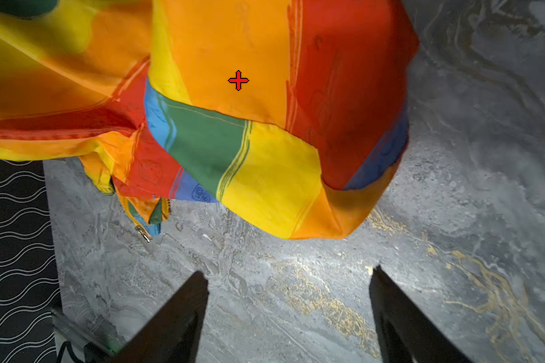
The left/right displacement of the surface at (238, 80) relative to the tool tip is 2 cm to the left.
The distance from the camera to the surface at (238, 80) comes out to 11 cm.
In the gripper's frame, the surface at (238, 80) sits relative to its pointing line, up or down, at 7 cm up.
